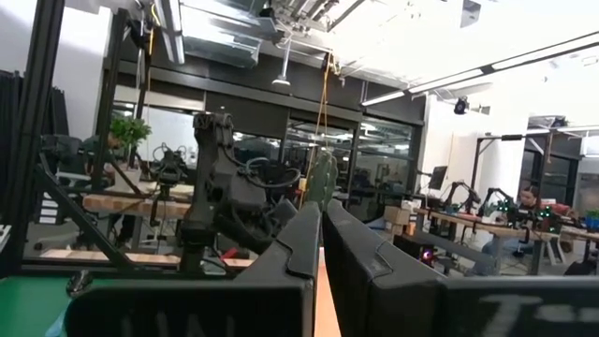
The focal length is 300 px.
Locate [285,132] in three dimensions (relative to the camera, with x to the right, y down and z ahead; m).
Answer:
(-0.199, -0.582, 5.258)

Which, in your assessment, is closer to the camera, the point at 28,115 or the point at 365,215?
the point at 28,115

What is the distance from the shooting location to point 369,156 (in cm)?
564.7

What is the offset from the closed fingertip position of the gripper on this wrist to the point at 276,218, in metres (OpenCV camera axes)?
(-0.048, 0.075, 0.443)

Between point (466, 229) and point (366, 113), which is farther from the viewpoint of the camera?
point (366, 113)

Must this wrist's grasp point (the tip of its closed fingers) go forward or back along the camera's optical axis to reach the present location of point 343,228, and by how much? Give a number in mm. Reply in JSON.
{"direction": "back", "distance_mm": 27}

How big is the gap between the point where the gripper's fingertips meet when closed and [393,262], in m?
0.046

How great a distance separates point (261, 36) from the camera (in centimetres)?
412.3

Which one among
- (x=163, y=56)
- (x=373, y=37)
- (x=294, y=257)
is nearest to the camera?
(x=294, y=257)

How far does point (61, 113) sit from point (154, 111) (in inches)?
46.55

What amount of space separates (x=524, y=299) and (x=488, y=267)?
3676 millimetres

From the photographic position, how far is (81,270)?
0.661 meters

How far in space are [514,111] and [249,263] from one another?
200.99 inches

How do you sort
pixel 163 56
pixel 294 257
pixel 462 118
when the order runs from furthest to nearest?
pixel 462 118 > pixel 163 56 > pixel 294 257

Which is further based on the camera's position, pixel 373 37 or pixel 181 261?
pixel 373 37

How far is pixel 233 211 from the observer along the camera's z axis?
0.507 m

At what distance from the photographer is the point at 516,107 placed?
4.524 m

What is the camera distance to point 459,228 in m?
3.621

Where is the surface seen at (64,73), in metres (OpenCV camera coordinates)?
(-3.157, -1.256, 4.091)

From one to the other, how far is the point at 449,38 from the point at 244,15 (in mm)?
2691

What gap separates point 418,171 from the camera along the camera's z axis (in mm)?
5739

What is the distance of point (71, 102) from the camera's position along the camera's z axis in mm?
4146

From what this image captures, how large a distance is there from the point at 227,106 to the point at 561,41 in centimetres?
447.7

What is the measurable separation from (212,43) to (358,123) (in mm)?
2797

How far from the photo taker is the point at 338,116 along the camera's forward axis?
17.970ft

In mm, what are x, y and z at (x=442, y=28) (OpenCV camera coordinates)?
(1842, -1753, 3858)

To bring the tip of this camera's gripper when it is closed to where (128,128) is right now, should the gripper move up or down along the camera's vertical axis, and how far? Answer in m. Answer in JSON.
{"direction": "up", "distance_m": 0.237}
